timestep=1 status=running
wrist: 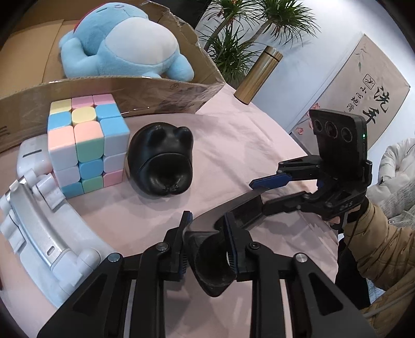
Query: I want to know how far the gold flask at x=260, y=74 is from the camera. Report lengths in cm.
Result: 41.9cm.
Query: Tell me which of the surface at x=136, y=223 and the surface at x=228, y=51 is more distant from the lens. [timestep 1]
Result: The surface at x=228, y=51.
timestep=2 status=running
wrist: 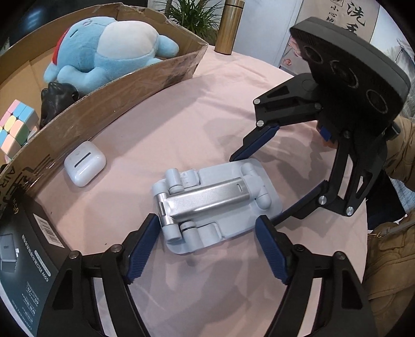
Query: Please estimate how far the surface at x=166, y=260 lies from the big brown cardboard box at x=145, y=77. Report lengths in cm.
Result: 19.7cm.
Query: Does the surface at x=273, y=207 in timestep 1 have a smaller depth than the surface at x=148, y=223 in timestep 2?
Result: Nope.
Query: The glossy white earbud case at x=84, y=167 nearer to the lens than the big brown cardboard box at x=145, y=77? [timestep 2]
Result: Yep.
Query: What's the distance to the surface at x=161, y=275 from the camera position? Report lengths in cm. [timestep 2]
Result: 10.8cm.
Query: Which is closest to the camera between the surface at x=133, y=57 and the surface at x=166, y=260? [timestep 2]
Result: The surface at x=166, y=260.
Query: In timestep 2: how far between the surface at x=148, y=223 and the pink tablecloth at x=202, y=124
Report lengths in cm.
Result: 15.1cm.
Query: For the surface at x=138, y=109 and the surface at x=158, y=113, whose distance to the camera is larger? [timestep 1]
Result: The surface at x=158, y=113.
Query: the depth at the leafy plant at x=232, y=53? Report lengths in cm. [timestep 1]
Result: 102.0cm.
